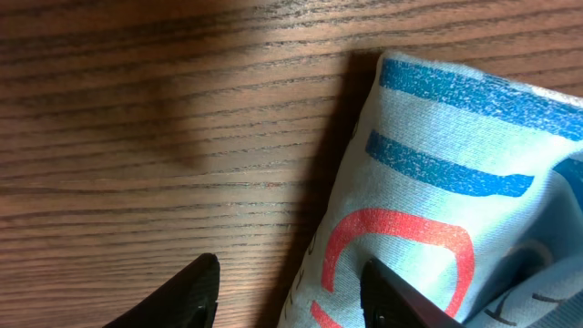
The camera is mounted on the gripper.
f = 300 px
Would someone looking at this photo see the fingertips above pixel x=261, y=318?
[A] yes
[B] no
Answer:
A
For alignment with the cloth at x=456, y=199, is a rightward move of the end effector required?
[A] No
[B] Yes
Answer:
B
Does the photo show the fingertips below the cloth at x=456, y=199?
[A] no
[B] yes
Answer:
B
